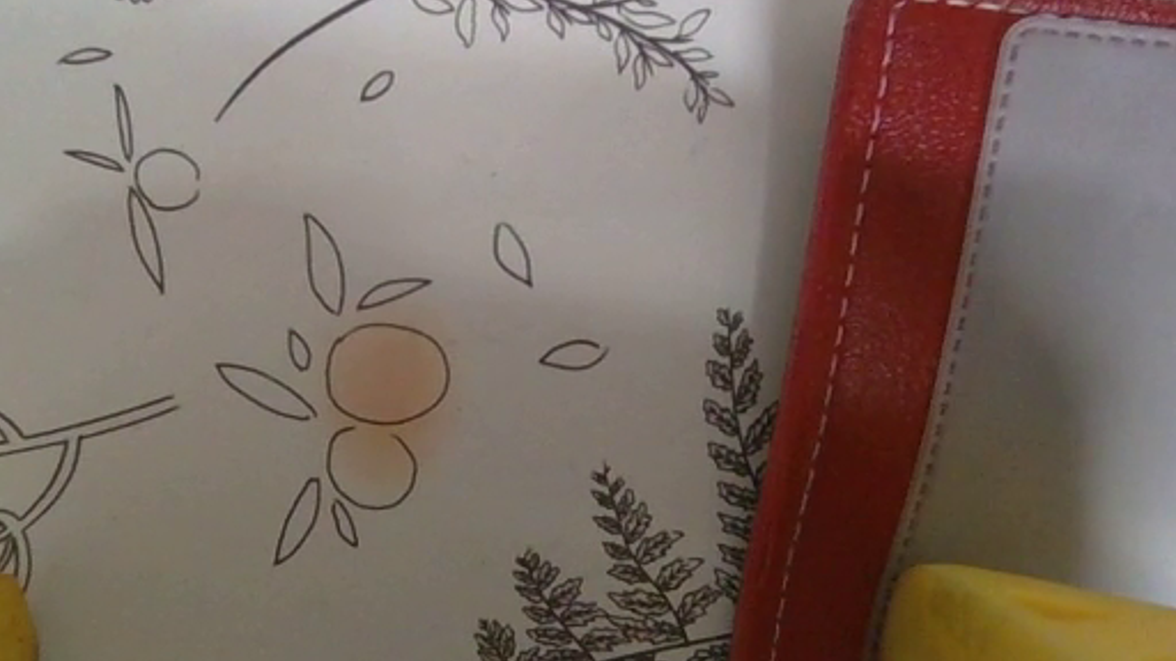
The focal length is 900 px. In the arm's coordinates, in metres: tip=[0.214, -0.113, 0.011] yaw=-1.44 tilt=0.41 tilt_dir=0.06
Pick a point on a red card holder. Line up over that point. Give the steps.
Red card holder: at (926, 26)
Where the gripper would land: (474, 602)
Gap right in the image ≈ 0.044 m
Gap up in the image ≈ 0.059 m
Image right, in the arm's axes = (cos(yaw), sin(yaw)) = (cos(-1.44), sin(-1.44)) = (0.130, -0.991)
Image up, in the arm's axes = (-sin(yaw), cos(yaw)) = (0.991, 0.130)
Move = gap right × image right + gap up × image up = 0.044 × (0.130, -0.991) + 0.059 × (0.991, 0.130) = (0.064, -0.036) m
New position = tip + move = (0.214, -0.113) + (0.064, -0.036) = (0.278, -0.149) m
Length of the move = √(0.064² + (-0.036)²) = 0.073 m
Already lined up (within 0.02 m)? 0.073 ≥ 0.02, so no
